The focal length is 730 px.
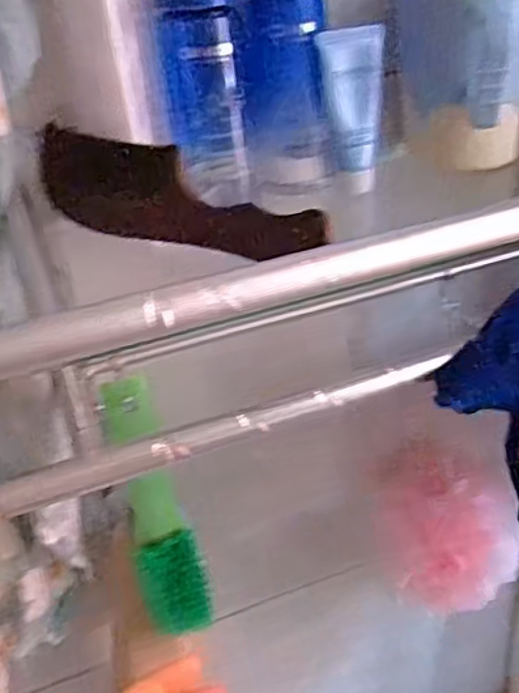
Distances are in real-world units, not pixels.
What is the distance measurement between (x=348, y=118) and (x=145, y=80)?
4.44 inches

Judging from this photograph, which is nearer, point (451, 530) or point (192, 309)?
point (192, 309)

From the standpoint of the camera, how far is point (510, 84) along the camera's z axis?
0.426 meters

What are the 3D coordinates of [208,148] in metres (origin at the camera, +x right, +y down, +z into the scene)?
(-0.028, -0.113, 0.423)

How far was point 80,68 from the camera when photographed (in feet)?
1.295

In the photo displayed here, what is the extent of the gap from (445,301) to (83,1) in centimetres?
29.0

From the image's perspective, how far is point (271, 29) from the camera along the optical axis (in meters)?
0.398

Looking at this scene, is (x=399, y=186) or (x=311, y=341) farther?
(x=311, y=341)

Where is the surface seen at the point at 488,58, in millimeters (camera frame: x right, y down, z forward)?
(127, -159, 399)

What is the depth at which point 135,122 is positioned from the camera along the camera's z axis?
40.3cm

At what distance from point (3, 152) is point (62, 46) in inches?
2.77

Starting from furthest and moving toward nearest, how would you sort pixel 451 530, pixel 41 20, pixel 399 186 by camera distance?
1. pixel 451 530
2. pixel 399 186
3. pixel 41 20

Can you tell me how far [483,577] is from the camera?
554 mm

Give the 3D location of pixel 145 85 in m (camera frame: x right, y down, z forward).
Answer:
(-0.059, -0.138, 0.395)

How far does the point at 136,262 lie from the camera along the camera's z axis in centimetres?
46.9

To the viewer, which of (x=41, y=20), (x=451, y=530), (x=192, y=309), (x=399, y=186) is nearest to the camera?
(x=192, y=309)

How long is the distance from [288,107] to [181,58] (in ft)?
0.210

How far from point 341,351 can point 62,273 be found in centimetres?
22.7

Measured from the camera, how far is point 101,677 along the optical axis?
0.744 metres

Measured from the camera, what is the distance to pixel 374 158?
43.2 centimetres

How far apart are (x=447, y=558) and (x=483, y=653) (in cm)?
42.5

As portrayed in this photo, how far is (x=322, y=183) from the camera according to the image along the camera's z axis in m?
0.443

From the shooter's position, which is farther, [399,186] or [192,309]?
[399,186]
